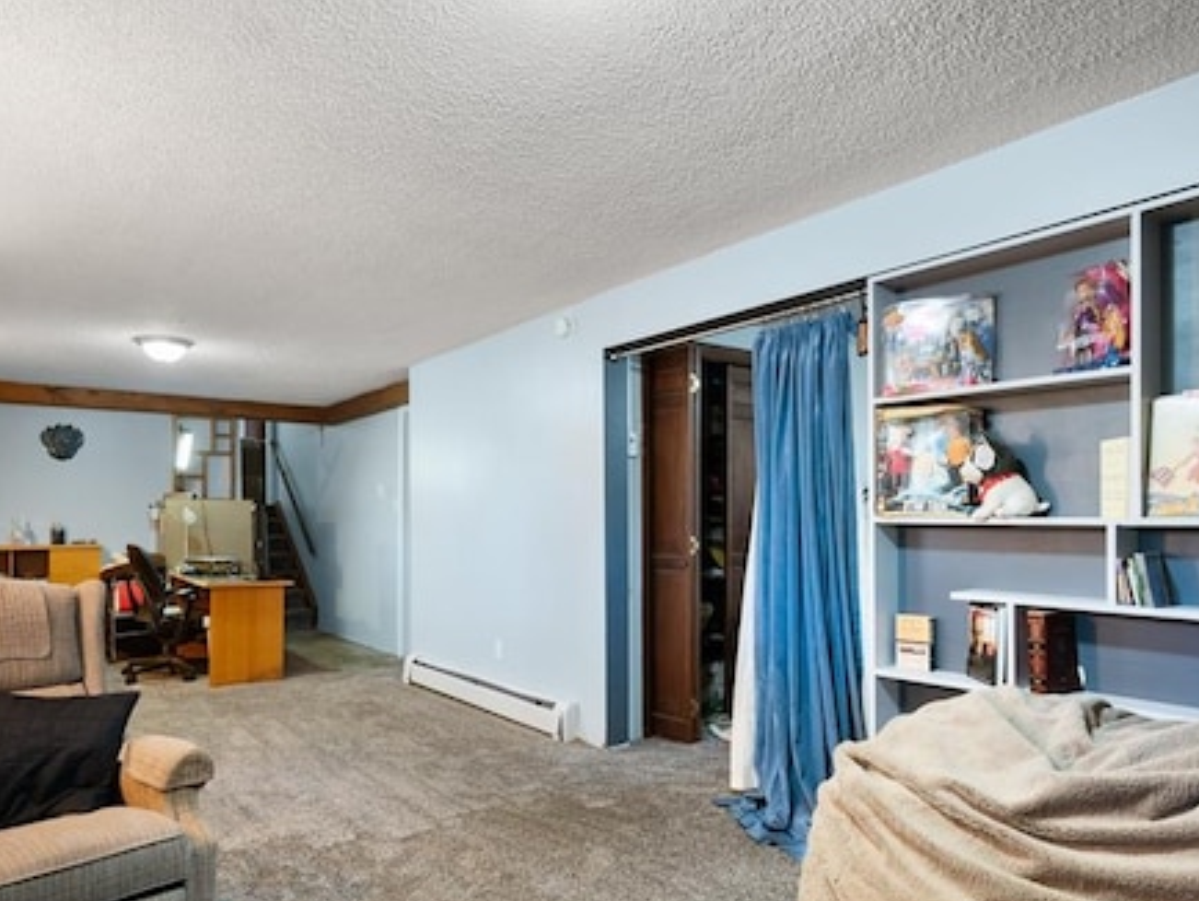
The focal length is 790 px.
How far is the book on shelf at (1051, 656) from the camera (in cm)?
241.0
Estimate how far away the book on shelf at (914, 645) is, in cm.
286.7
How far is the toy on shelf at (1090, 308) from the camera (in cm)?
237.2
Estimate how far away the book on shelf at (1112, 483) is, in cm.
232.6
